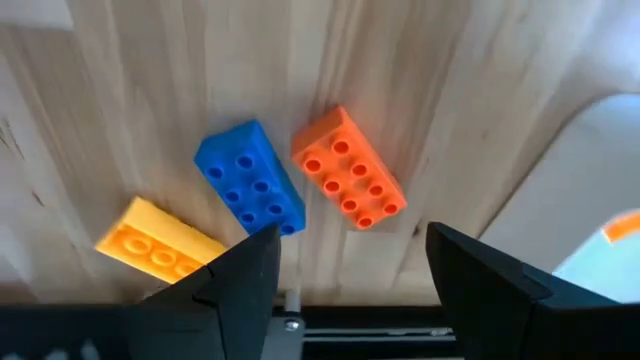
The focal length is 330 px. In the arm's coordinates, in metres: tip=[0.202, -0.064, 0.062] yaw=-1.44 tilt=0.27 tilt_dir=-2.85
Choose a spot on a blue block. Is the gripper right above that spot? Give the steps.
Blue block: at (250, 179)
Going straight down, the gripper lands at: (342, 152)
Gap right in the picture ≈ -0.046 m
Gap up in the picture ≈ -0.017 m
Picture right, in the arm's axes = (cos(yaw), sin(yaw)) = (cos(-1.44), sin(-1.44)) = (0.130, -0.991)
Picture up, in the arm's axes = (-sin(yaw), cos(yaw)) = (0.991, 0.130)
Move = gap right * picture right + gap up * picture up = -0.046 * (0.130, -0.991) + (-0.017) * (0.991, 0.130) = (-0.023, 0.043) m
Target = tip + move = (0.202, -0.064) + (-0.023, 0.043) = (0.179, -0.021) m
Length of the move = sqrt((-0.023)^2 + 0.043^2) = 0.049 m
Lined up (within 0.02 m)? 0.049 >= 0.02, so no
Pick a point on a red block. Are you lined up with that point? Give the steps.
Red block: at (348, 167)
Going straight down, the gripper lands at: (342, 152)
Gap right in the picture ≈ 0.003 m
Gap up in the picture ≈ -0.010 m
Picture right, in the arm's axes = (cos(yaw), sin(yaw)) = (cos(-1.44), sin(-1.44)) = (0.130, -0.991)
Picture up, in the arm's axes = (-sin(yaw), cos(yaw)) = (0.991, 0.130)
Move = gap right * picture right + gap up * picture up = 0.003 * (0.130, -0.991) + (-0.010) * (0.991, 0.130) = (-0.010, -0.004) m
Target = tip + move = (0.202, -0.064) + (-0.010, -0.004) = (0.192, -0.068) m
Length of the move = sqrt((-0.010)^2 + (-0.004)^2) = 0.011 m
Lined up (within 0.02 m)? 0.011 < 0.02, so yes
